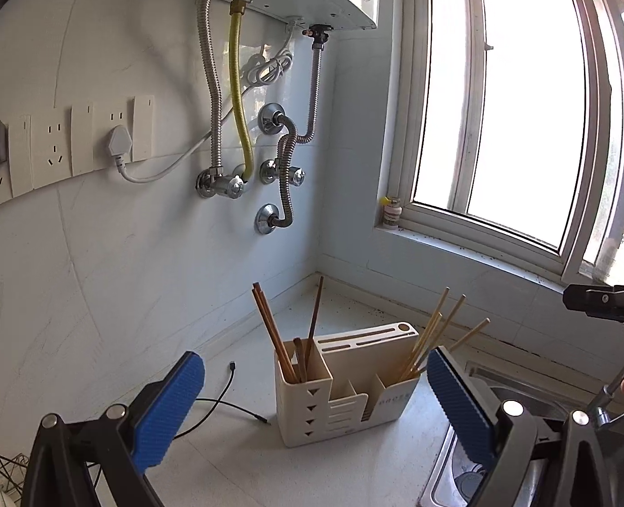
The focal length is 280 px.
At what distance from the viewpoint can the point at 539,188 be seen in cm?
50.8

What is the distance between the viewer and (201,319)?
1.605 ft

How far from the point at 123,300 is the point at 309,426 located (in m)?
0.331

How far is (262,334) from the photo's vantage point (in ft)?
1.985

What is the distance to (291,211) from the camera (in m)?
0.492

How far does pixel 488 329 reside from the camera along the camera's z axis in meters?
0.564

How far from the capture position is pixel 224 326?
1.807ft

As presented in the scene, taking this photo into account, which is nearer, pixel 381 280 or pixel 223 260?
pixel 223 260

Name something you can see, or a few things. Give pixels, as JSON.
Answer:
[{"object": "wire rack", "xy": [19, 463]}, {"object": "steel sink", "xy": [469, 465]}, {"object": "cream utensil holder", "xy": [343, 398]}]

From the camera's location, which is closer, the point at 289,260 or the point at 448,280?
the point at 448,280

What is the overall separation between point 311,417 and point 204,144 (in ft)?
1.412

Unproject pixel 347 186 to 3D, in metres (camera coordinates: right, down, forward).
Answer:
(0.088, -0.170, 0.681)

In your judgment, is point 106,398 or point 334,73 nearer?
point 106,398

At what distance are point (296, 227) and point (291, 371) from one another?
0.402m

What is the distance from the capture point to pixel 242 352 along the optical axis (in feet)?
1.787

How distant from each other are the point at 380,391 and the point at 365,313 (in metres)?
0.339

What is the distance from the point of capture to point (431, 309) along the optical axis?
646mm

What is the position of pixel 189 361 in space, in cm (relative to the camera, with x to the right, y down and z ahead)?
(-4.7, 4.0, 9.3)
